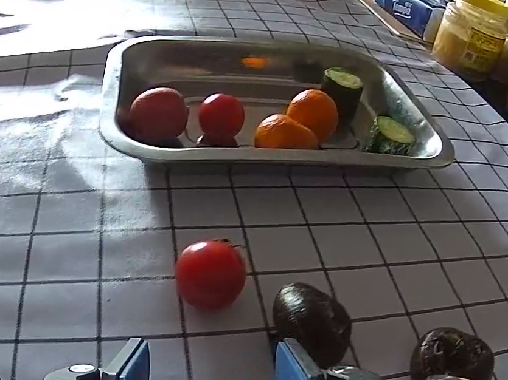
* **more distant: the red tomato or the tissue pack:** the tissue pack
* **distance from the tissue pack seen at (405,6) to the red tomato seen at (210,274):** 58 cm
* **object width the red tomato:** 3 cm
